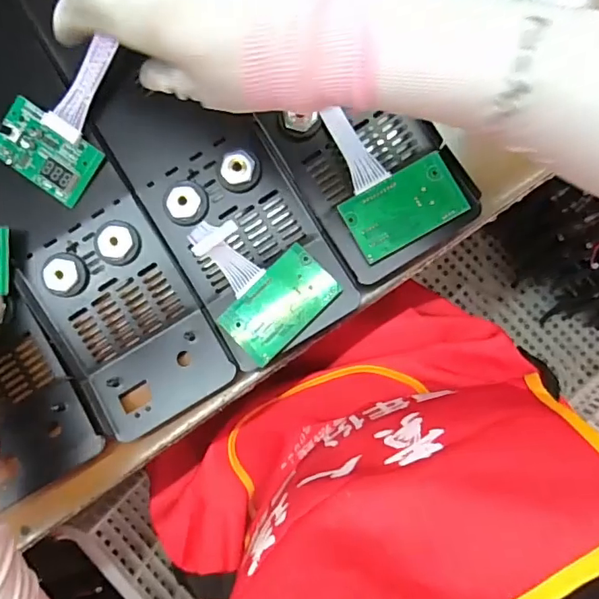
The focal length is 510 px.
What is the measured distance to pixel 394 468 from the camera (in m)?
0.290

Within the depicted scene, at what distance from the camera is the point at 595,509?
219 mm

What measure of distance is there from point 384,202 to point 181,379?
183mm

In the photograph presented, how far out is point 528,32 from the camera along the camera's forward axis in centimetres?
21.3

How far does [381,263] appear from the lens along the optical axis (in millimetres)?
340

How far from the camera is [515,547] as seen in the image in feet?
0.718

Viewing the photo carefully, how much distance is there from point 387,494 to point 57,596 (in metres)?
0.679

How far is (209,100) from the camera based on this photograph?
0.888 ft

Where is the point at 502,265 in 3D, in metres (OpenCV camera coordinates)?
(0.446, -0.074, 1.131)

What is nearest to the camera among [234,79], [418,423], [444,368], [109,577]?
[234,79]

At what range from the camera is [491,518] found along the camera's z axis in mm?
235

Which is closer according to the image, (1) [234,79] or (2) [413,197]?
(1) [234,79]

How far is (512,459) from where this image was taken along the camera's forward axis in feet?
0.871

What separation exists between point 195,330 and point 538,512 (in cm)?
22.8

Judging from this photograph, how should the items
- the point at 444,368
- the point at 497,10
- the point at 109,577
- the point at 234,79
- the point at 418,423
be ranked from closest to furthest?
the point at 497,10 → the point at 234,79 → the point at 418,423 → the point at 444,368 → the point at 109,577

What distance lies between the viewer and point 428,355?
452 millimetres

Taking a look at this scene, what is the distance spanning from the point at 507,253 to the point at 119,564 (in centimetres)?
96.8

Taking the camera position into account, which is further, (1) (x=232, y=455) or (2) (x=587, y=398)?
(2) (x=587, y=398)

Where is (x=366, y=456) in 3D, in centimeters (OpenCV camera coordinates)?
(4.3, 10.1, 32.6)

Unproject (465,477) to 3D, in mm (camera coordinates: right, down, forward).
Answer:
(86, 92, 264)

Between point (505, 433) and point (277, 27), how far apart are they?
239mm

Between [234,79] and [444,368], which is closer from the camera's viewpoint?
[234,79]

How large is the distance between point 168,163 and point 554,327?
1.025m
